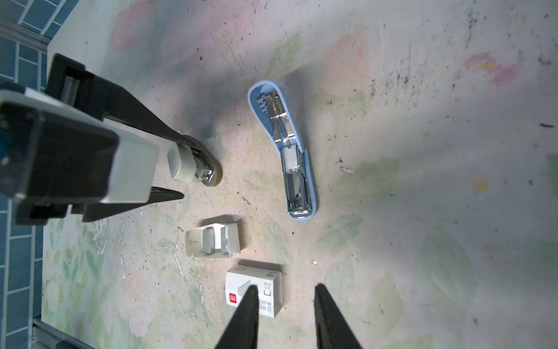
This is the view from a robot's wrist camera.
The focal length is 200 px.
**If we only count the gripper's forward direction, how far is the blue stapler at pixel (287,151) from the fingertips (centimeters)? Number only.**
10.1

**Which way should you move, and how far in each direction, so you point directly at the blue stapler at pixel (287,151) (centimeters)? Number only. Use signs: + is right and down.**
+0.5, -3.3

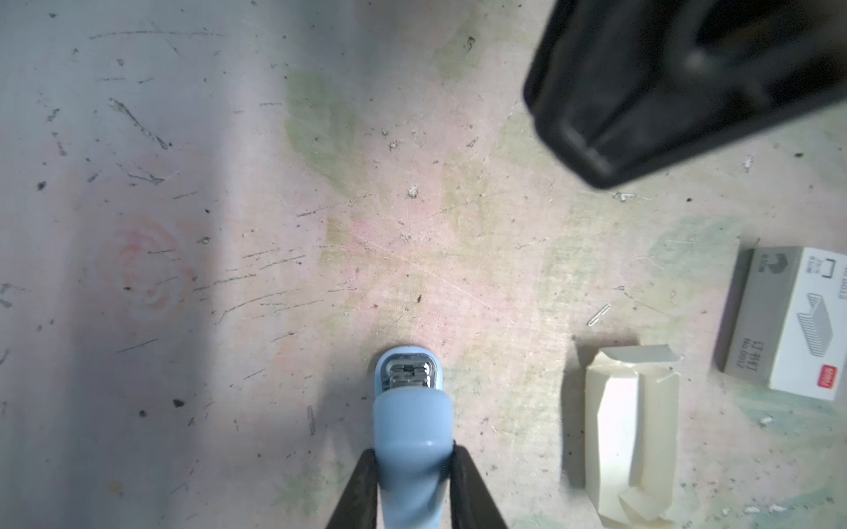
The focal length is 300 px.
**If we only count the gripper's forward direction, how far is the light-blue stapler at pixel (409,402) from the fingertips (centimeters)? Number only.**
0.7

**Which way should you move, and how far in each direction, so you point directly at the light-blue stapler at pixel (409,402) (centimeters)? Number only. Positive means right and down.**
+0.0, -1.6

